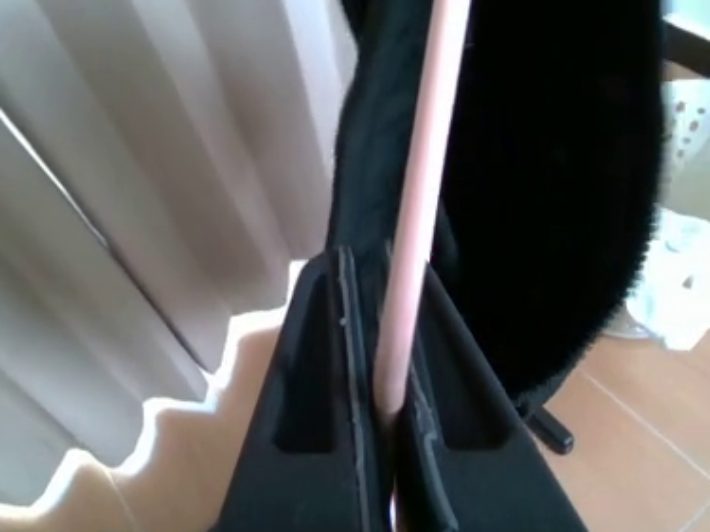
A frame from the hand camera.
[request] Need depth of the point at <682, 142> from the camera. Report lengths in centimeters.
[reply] 124.9 cm
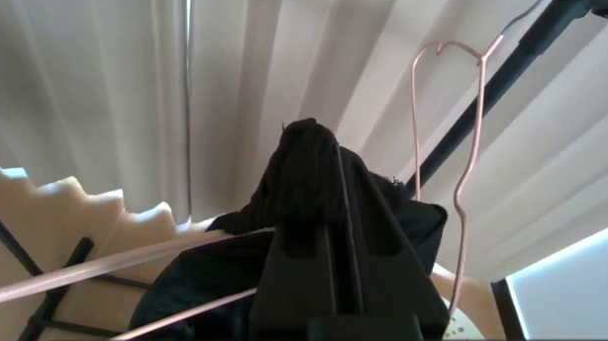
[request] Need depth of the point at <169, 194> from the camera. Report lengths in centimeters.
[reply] 115.3 cm
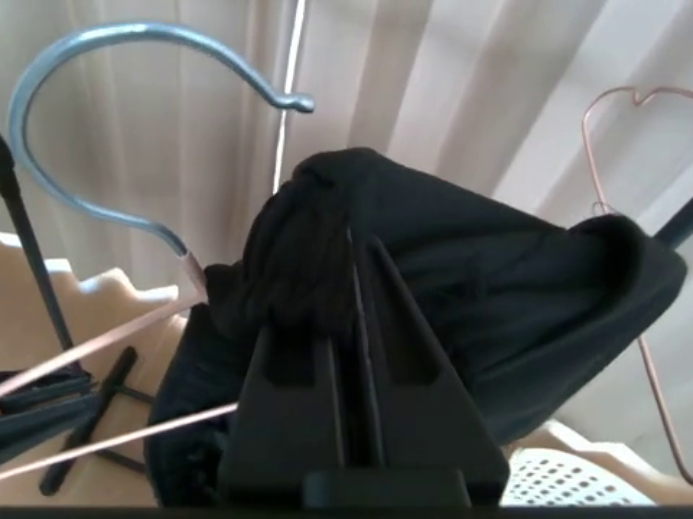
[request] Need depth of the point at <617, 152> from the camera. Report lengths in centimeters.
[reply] 75.7 cm
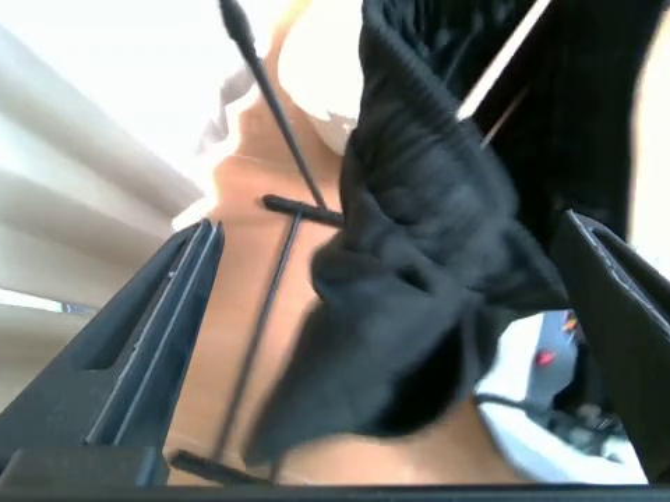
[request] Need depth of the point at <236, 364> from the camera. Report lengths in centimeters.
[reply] 131.6 cm
